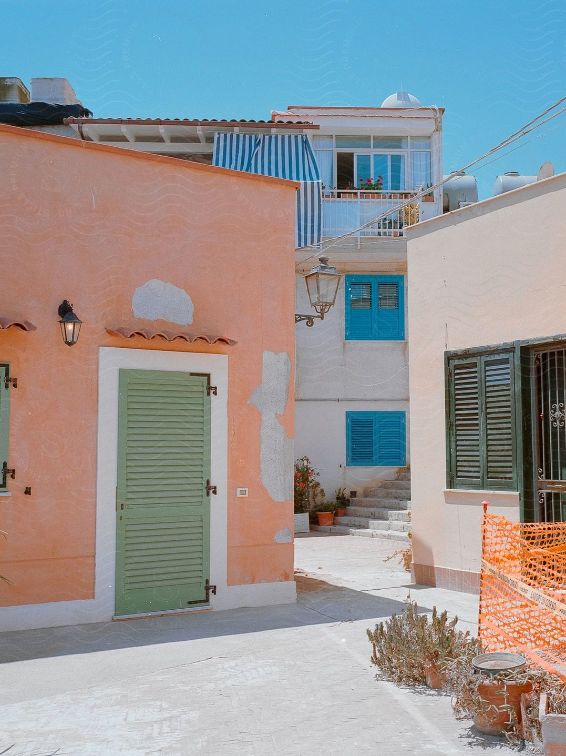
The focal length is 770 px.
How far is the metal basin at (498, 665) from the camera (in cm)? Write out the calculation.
Opposite edges: (471, 663), (525, 663)
Physical span ≈ 33.9 cm
Span in pixels = 525 − 471 = 54 px
Distance = focal length × physical span ÷ span in pixels = 770 × 33.9 ÷ 54 = 483.4 cm
